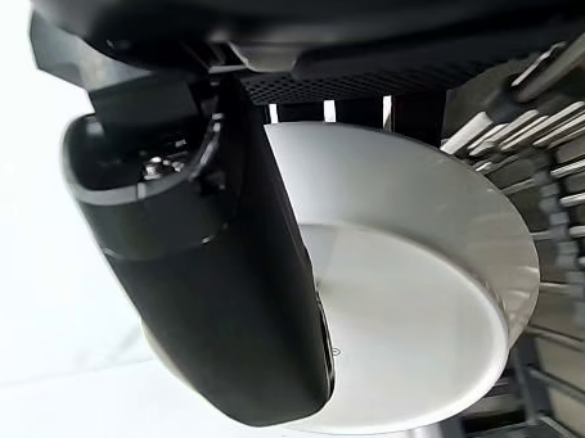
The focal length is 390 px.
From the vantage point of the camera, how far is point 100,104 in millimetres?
56

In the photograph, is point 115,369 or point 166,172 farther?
point 115,369

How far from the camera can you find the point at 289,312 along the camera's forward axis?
0.244 feet

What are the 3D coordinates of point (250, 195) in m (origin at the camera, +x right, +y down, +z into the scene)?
(-0.007, -0.004, 0.063)

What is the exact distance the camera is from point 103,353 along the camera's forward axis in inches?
17.92

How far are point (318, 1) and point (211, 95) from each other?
0.88 inches

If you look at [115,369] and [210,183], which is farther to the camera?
[115,369]

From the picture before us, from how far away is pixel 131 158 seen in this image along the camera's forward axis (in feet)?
0.203

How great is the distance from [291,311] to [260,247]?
0.016 meters

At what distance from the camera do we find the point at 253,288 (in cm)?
6.8

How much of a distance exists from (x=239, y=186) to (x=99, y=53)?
0.086ft

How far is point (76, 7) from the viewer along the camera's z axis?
46 millimetres

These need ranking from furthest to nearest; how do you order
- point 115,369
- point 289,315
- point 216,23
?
point 115,369, point 289,315, point 216,23

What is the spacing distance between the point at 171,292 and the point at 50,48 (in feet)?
0.131

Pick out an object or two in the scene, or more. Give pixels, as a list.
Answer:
- plate [431, 299]

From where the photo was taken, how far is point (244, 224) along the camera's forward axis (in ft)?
0.204

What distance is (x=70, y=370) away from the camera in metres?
0.456

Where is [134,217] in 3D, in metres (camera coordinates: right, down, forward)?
(-0.023, 0.000, 0.056)
